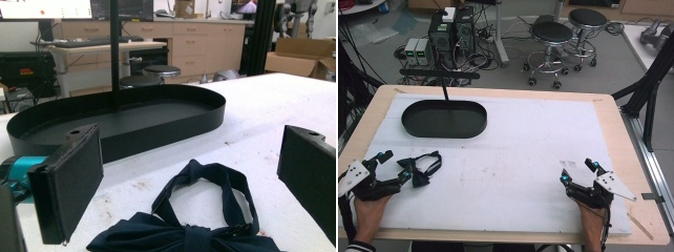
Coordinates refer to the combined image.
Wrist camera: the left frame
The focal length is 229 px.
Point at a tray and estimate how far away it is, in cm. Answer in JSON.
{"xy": [119, 118], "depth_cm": 35.7}
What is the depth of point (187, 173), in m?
0.212
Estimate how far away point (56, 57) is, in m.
1.662
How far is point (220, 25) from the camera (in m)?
3.242
